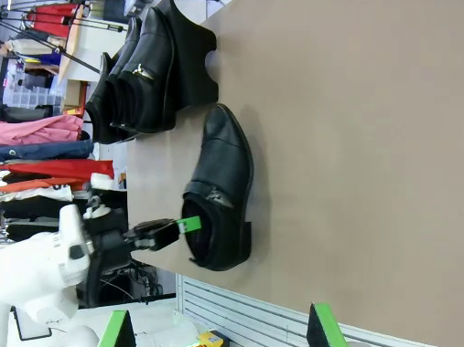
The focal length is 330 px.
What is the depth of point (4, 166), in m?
1.835
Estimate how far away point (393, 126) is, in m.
0.348
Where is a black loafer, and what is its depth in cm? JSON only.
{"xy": [218, 189], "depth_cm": 50.7}
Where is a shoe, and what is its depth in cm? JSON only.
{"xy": [98, 108], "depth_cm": 69.2}
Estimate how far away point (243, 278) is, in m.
0.601
